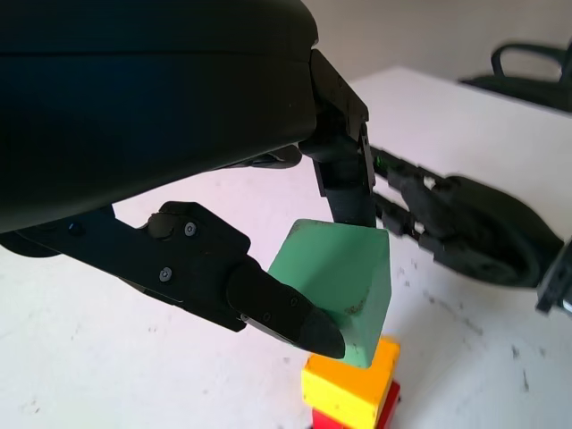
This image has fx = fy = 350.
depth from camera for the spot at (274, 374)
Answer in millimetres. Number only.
316
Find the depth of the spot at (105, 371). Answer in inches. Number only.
13.0
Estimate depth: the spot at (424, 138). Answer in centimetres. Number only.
62.4
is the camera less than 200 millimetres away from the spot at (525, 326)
No
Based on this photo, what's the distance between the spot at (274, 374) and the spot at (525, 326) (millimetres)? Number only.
239
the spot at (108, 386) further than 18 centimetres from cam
Yes
